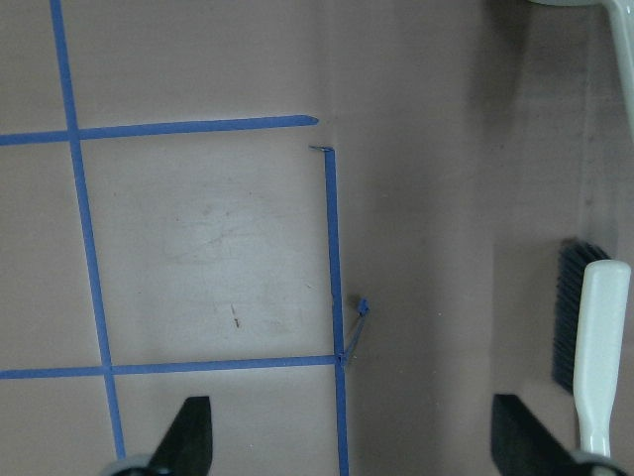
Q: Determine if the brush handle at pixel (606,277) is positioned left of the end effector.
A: No
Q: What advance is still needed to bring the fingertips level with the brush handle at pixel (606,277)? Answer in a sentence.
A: The forward offset of the brush handle at pixel (606,277) from the gripper's fingertips along the tool axis is 23.7 cm.
